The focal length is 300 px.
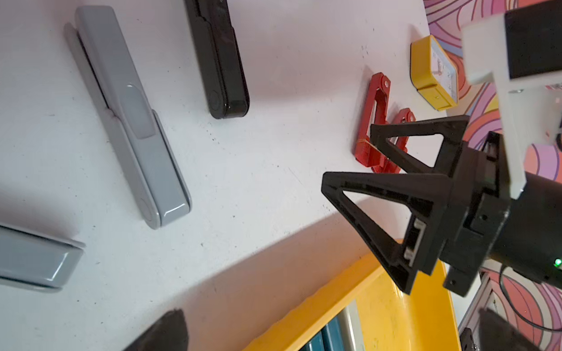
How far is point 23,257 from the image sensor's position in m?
0.180

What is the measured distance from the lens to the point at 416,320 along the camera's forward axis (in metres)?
0.435

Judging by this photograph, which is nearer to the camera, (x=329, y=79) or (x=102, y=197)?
(x=102, y=197)

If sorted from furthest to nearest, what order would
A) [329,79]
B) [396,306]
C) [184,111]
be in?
[396,306], [329,79], [184,111]

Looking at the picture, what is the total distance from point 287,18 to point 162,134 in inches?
8.61

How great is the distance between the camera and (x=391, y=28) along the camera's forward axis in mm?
520

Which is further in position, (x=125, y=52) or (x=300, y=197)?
(x=300, y=197)

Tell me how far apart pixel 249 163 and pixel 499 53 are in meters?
0.223

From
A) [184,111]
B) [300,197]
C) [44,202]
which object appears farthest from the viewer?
[300,197]

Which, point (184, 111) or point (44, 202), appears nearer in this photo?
point (44, 202)

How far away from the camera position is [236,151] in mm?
297

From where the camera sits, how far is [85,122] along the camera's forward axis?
227 millimetres

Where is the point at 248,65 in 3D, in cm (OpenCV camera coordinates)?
(-3.2, -10.8, 31.6)

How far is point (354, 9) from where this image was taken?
0.449 meters

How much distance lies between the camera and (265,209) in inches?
12.18

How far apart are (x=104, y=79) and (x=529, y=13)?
0.246 metres

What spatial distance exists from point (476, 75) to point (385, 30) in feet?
1.365

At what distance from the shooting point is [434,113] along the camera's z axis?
60.3 centimetres

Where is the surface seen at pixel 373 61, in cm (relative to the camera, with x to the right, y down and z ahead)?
(15.4, -17.6, 47.0)

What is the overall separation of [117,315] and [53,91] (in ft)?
0.476

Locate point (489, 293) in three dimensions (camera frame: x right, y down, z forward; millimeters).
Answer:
(524, 278, 698)

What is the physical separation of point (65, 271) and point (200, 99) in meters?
0.151

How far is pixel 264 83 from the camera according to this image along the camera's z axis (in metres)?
0.325
